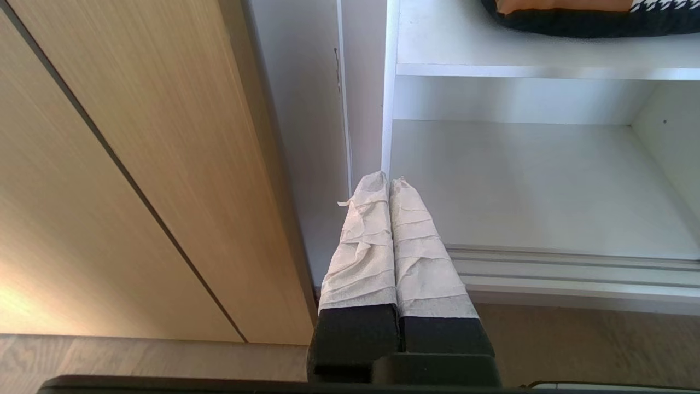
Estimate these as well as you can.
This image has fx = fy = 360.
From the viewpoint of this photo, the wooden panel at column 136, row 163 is 12 inches away.
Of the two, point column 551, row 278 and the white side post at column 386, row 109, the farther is point column 551, row 278.
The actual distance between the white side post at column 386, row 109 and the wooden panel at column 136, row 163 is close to 10 inches.
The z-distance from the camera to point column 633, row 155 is 38 inches.
